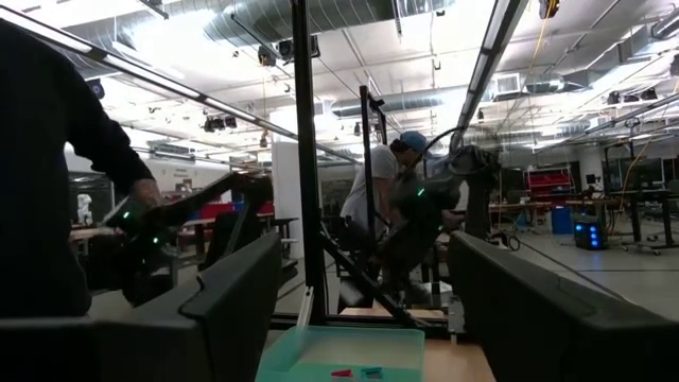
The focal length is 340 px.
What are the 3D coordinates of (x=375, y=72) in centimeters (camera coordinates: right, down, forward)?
(51.8, -161.6, 474.9)

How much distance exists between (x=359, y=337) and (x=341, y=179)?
16.355ft

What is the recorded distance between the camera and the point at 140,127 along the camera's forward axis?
554.4cm

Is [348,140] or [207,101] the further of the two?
[348,140]

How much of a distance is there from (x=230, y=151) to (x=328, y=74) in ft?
7.173

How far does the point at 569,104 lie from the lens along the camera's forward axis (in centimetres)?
558.6

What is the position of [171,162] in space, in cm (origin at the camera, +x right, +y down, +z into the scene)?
(-270.5, -43.8, 558.9)

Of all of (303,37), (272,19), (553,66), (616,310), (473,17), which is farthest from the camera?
(553,66)

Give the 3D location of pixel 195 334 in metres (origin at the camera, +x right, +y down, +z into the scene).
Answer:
(-0.022, 0.023, 0.054)

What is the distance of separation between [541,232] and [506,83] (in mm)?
2850

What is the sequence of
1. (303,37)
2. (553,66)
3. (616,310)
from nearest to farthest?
(616,310), (303,37), (553,66)

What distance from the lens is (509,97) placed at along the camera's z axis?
4.938 metres

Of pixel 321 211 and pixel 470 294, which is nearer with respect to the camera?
pixel 470 294

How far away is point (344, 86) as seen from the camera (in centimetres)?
506.5

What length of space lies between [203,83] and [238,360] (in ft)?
14.950

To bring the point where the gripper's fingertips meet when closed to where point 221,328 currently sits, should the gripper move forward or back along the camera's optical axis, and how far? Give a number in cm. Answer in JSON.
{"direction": "back", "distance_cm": 4.6}

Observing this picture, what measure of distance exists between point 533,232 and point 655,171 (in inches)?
74.82

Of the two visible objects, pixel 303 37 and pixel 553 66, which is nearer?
pixel 303 37

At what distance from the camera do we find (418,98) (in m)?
5.430

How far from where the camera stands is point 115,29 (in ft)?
9.271

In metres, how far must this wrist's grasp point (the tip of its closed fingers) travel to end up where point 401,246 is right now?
0.505

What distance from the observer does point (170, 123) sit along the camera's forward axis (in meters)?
5.608

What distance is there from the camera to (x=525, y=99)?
5.441 m

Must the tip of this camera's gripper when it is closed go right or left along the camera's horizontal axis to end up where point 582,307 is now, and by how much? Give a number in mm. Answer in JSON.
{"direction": "right", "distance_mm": 34}

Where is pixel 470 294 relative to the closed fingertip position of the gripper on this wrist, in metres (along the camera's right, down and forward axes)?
(0.025, 0.010, -0.016)

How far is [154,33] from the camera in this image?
117.14 inches

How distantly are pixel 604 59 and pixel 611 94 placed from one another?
4.350ft
